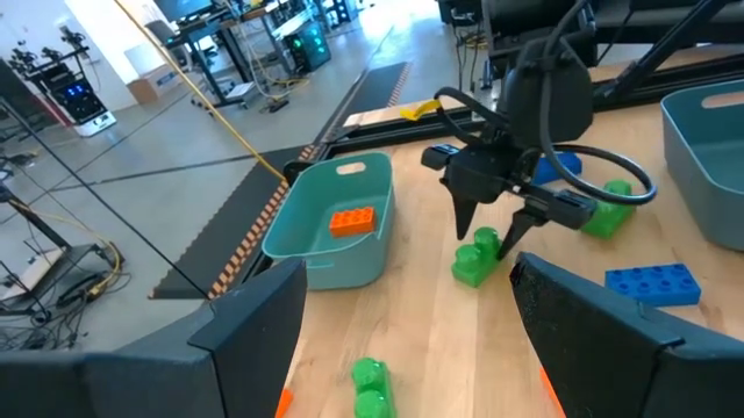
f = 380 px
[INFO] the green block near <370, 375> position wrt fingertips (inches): left 0.6, down 7.5, forward 6.5
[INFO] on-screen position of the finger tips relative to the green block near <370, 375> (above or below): above
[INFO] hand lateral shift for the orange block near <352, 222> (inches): left 1.7
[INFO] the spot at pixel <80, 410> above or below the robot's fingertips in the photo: below
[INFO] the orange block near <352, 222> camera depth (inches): 21.4
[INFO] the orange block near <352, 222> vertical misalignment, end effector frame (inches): down 5.6
